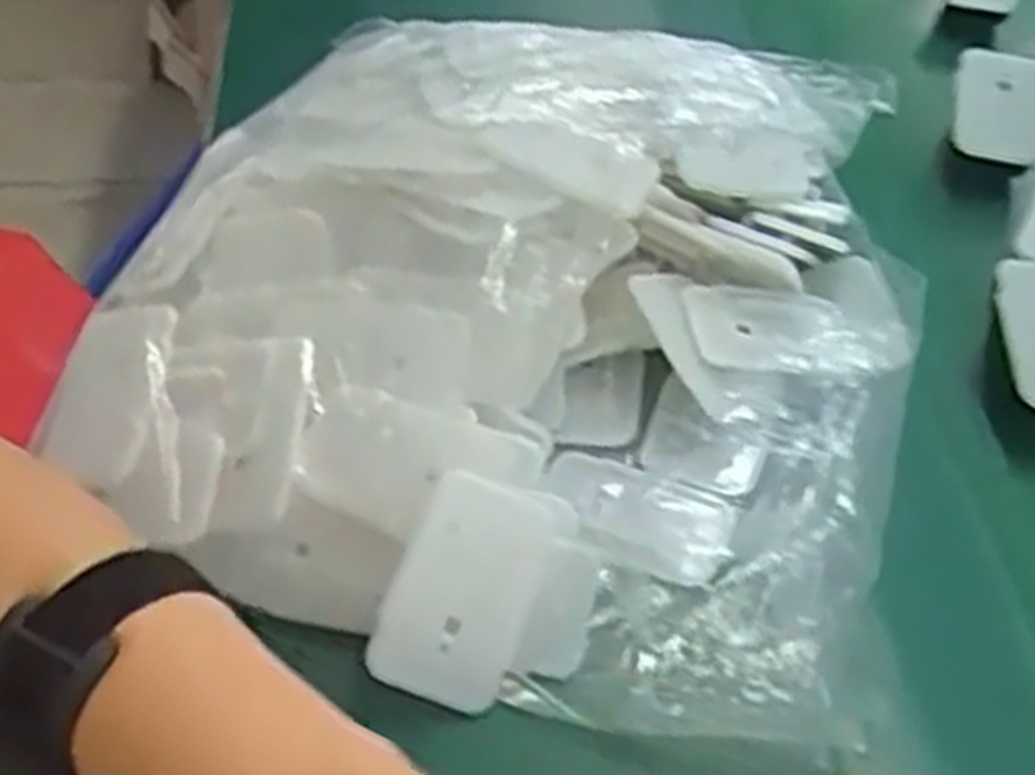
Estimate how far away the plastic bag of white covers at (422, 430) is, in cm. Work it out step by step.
Endpoints: (53, 391), (908, 391)
Real size ≈ 33.5 cm
Size in the image = 908 - 53 = 855 px
Focal length ≈ 1280 px
Distance from the camera = focal length · real size / size in the image = 1280 · 33.5 / 855 = 50.2 cm
